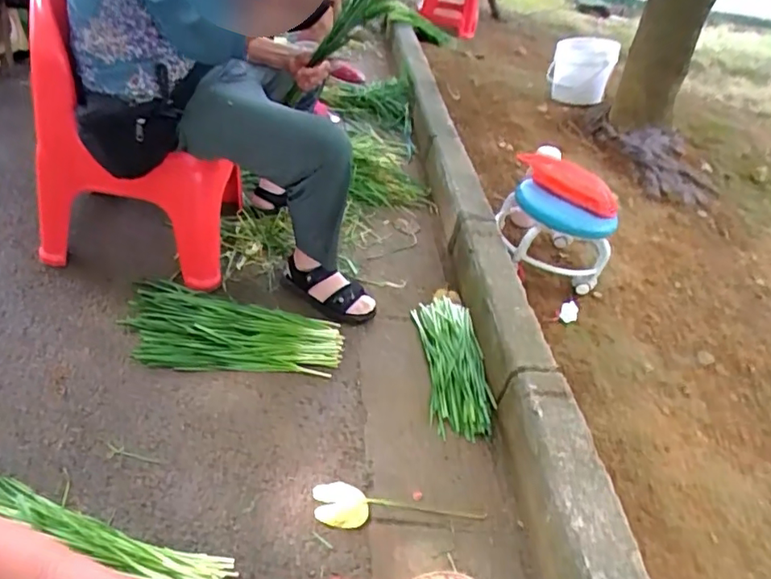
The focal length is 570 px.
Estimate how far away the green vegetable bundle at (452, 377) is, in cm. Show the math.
Edges: (441, 296), (469, 440)
Actual size ≈ 30.3 cm
Size in pixels = √((469 − 441)² + (440 − 296)²) = 147 px
Distance from the camera = focal length × actual size ÷ size in pixels = 570 × 30.3 ÷ 147 = 117.5 cm
